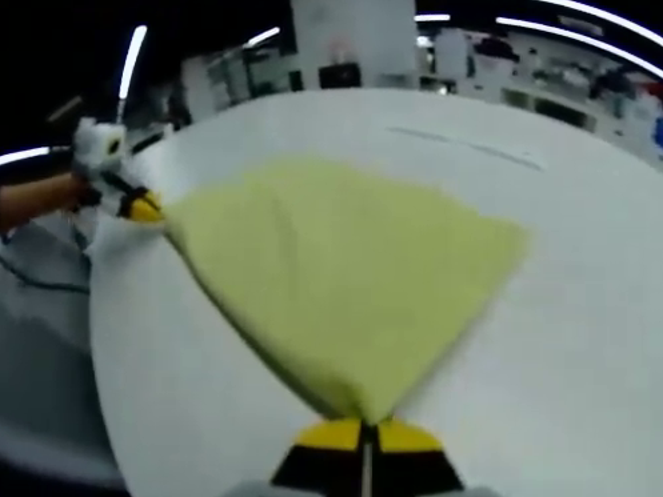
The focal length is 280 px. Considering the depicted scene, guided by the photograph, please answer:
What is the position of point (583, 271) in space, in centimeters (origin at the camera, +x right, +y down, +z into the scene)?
(21.1, 1.0, 16.5)

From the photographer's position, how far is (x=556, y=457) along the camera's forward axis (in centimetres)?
7.4

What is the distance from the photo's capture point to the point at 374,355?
5.33 inches

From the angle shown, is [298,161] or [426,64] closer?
[298,161]

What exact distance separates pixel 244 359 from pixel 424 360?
0.108m

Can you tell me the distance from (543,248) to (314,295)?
0.198 metres

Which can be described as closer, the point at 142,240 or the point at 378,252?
the point at 378,252

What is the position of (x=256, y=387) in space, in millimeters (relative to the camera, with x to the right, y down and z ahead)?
(-45, 78, 144)

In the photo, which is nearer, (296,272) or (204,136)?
(296,272)

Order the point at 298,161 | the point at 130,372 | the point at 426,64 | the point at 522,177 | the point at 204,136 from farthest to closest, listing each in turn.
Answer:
the point at 426,64, the point at 204,136, the point at 298,161, the point at 522,177, the point at 130,372

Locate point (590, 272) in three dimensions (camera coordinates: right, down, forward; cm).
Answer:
(21.8, 1.1, 16.2)

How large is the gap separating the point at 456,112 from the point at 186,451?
815mm

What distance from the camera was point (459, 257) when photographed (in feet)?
0.602

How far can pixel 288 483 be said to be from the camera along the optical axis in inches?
2.22

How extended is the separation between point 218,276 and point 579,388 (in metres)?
0.266

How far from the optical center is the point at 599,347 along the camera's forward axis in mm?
112

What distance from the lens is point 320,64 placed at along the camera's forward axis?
2.382 m

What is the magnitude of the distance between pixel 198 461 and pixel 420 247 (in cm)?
20.4

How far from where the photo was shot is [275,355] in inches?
6.04

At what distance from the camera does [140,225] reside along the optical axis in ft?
1.230

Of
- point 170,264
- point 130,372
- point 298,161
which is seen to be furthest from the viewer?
point 298,161

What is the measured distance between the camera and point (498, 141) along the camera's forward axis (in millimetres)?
422

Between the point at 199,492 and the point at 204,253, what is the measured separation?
0.653 ft
